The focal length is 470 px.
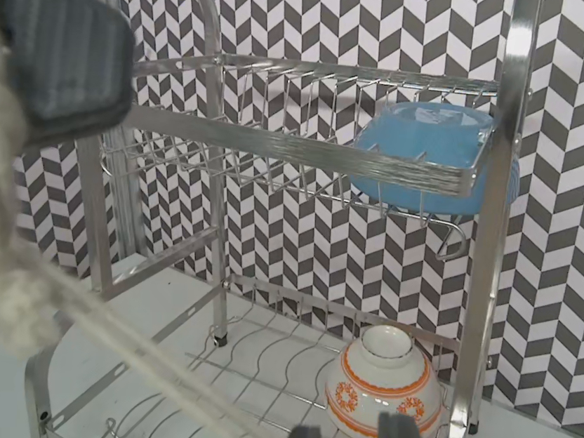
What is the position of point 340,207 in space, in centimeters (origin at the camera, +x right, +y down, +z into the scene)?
(6.2, -1.5, 57.9)

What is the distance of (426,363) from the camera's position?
45.6cm

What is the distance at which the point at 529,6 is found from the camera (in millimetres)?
214

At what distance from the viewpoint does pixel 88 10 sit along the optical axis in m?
0.068

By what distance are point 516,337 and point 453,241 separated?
11.9 cm

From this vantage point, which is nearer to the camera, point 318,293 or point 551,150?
point 551,150

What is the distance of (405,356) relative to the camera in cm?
44.3

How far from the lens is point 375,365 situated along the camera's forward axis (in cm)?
44.2

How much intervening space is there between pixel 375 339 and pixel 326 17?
322mm

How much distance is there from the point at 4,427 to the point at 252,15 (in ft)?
1.608

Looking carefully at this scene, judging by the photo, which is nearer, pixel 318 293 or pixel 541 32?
pixel 541 32

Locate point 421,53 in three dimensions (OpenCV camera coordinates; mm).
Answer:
(135, -159, 464)

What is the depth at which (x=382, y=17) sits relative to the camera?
1.553 ft

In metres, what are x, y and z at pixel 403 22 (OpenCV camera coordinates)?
(0.117, -0.189, 0.462)

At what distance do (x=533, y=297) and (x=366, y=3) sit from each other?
13.26 inches

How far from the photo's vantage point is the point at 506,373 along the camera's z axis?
53.8cm

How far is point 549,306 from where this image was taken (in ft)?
1.602

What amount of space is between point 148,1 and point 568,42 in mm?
513

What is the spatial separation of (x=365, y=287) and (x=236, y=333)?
0.600 ft

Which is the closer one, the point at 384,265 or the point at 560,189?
the point at 560,189

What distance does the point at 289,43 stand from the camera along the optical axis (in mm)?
544
